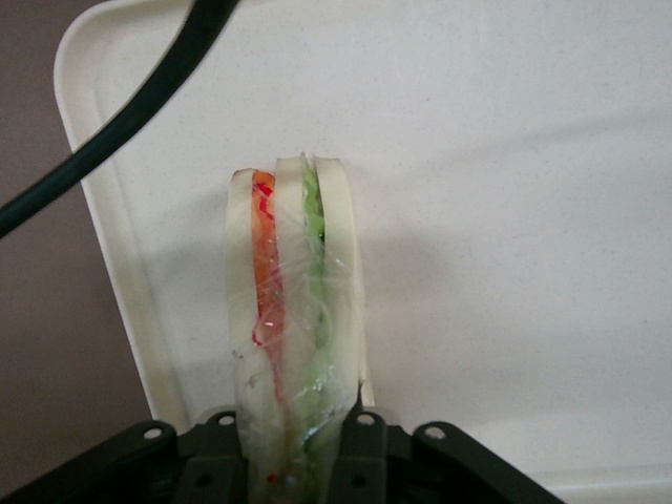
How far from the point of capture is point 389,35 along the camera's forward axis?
0.541ft

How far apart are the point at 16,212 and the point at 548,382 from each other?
268 mm

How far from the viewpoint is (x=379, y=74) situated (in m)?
0.169

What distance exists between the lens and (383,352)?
19.7 centimetres

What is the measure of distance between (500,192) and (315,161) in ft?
0.264

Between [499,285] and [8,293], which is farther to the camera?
[8,293]

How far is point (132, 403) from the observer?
0.220 m

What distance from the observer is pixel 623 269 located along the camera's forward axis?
177 mm

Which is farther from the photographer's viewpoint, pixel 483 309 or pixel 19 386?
pixel 19 386

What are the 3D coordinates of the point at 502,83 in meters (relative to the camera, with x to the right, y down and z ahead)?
(0.067, -0.071, 0.165)

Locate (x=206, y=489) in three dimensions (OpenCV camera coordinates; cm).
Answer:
(-2.7, 4.8, 8.4)

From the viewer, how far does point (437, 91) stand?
0.168 metres

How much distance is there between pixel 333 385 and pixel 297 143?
0.354 ft

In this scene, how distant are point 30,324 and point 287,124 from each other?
174mm

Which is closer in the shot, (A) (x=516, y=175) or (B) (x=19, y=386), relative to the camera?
(A) (x=516, y=175)

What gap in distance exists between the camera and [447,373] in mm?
196

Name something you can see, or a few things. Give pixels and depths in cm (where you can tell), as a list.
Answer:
- brown table [43, 347]: 21.8 cm
- sandwich [295, 315]: 12.3 cm
- dark cable [138, 100]
- tray [504, 210]: 17.7 cm

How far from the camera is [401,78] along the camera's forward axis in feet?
0.551
